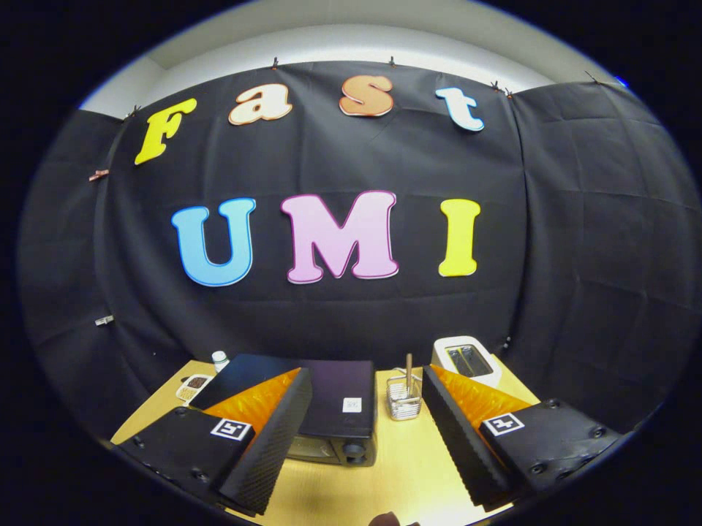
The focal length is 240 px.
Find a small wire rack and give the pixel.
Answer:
(404, 398)

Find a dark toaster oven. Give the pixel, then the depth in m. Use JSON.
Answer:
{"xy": [324, 398], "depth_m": 0.341}

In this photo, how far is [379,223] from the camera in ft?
2.55

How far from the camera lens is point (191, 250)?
72.6 cm

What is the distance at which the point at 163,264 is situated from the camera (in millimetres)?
708

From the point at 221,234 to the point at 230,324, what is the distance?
14.70 inches

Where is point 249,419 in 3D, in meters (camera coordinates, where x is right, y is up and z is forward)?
(-0.045, -0.075, 0.074)

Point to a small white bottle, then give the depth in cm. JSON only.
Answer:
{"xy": [219, 359], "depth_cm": 51.9}

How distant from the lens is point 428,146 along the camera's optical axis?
29.57 inches

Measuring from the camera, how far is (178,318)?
28.86 inches

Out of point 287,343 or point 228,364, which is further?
point 287,343

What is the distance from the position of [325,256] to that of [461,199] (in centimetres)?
54.6

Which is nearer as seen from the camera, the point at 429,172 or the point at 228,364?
the point at 228,364

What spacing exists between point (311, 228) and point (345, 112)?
0.51m

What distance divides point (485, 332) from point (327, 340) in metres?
0.68

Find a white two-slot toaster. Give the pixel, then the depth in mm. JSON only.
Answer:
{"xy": [468, 360], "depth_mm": 459}

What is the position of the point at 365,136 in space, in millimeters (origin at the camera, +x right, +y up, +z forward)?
(44, 507, 724)

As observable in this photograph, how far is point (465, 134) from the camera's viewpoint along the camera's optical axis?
0.76 meters

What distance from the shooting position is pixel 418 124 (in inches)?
28.85

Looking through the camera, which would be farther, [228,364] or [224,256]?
[224,256]

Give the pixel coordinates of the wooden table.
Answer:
[398,467]

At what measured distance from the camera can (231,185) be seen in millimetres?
711
